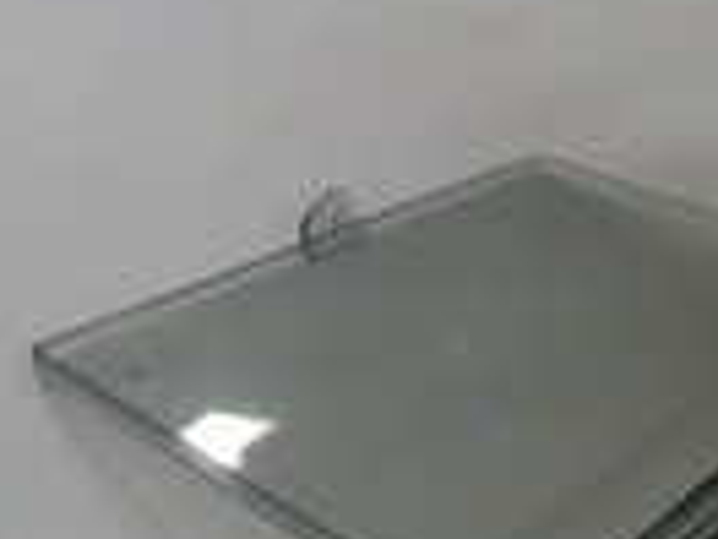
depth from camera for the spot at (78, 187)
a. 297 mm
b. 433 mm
a. 297 mm
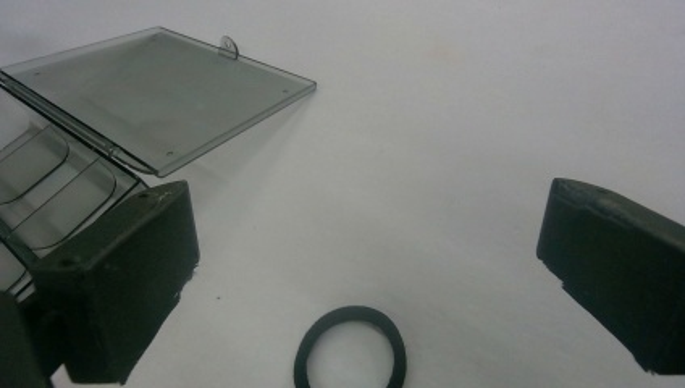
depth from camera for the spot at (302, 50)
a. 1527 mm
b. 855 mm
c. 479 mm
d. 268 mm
d. 268 mm
